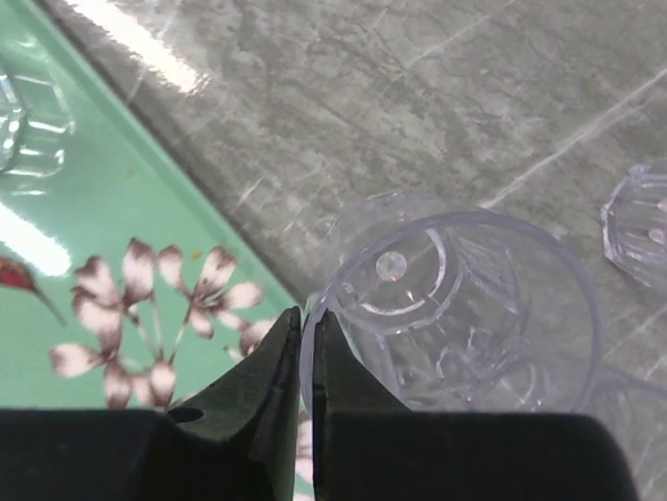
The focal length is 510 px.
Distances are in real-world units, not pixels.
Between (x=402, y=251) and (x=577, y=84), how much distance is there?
4.60 inches

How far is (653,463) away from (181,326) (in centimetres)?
28.8

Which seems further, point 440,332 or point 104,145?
point 440,332

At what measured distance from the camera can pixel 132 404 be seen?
24.2 cm

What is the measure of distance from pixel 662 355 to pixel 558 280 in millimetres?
85

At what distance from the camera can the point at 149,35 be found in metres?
0.214

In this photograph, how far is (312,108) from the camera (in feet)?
0.754

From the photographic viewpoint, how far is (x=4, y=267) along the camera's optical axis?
0.221m

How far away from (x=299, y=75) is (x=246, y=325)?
119mm

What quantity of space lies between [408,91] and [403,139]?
0.021 metres

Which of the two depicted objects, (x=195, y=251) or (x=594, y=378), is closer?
(x=195, y=251)

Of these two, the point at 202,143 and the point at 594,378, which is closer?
the point at 202,143

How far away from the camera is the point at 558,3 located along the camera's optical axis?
23.5cm

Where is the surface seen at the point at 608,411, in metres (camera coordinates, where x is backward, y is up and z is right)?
(-0.289, -0.093, 0.158)

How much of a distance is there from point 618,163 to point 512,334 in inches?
4.01

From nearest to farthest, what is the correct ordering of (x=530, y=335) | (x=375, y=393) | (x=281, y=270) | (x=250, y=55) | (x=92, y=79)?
(x=375, y=393) < (x=92, y=79) < (x=250, y=55) < (x=281, y=270) < (x=530, y=335)

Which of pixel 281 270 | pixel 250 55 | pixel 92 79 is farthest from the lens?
pixel 281 270

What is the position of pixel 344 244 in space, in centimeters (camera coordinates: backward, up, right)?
(-24.5, 0.3, 0.5)

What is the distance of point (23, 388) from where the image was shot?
9.18 inches

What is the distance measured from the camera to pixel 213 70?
221 millimetres

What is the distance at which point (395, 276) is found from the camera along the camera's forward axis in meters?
0.248

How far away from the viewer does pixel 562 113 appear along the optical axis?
24.7 centimetres

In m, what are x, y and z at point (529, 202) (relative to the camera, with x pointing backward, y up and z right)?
(-0.254, 0.024, 0.098)
